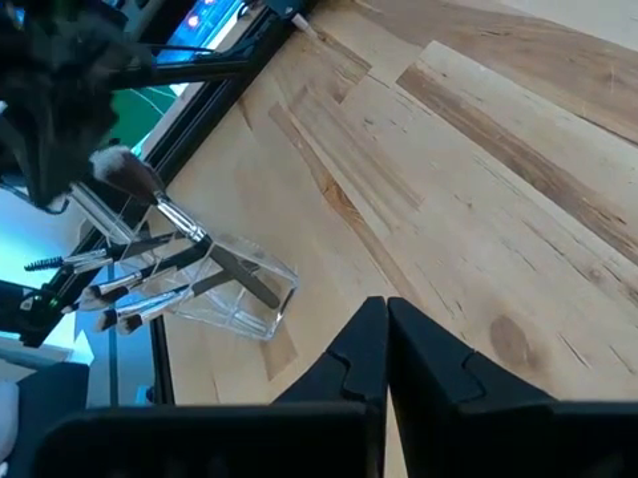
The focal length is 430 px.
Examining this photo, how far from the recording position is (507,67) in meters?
0.271

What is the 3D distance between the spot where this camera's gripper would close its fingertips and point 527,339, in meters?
0.125

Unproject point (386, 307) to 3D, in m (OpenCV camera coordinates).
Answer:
(0.015, 0.015, 0.096)

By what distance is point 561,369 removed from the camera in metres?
0.183

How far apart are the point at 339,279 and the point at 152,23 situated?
736 mm

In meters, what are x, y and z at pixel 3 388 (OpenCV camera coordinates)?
(-0.959, 0.456, 1.370)

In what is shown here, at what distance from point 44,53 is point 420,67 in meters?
0.273

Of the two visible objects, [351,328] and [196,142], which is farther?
[196,142]

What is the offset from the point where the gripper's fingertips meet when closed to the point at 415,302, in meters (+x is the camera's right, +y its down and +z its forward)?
(0.038, 0.019, 0.141)

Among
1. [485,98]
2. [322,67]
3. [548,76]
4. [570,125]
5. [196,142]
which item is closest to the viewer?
[570,125]

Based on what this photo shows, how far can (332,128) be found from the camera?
0.375 meters

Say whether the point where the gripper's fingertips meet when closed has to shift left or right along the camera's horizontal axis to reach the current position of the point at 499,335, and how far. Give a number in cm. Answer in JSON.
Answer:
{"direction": "right", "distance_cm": 7.1}

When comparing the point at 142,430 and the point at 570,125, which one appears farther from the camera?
the point at 570,125

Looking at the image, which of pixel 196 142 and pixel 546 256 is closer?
pixel 546 256

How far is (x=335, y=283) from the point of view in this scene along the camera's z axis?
0.984 feet

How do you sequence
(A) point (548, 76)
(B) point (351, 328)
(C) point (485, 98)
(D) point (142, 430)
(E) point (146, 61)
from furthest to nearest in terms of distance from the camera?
(E) point (146, 61) > (C) point (485, 98) > (A) point (548, 76) > (B) point (351, 328) > (D) point (142, 430)

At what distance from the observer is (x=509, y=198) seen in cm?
23.4

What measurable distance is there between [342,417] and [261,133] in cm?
44.7

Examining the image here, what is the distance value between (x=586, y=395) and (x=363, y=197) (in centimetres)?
18.9

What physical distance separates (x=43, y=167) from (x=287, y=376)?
224mm

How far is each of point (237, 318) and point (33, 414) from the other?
1.333 meters

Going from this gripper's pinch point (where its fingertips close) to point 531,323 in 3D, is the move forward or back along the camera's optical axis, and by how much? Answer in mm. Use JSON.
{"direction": "forward", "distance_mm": 91}

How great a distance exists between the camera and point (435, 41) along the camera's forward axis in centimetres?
32.8

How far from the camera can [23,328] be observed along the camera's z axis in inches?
24.56

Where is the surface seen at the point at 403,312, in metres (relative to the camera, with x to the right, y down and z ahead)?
(0.018, 0.016, 0.092)

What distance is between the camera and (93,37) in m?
0.305

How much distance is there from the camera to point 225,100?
0.532 m
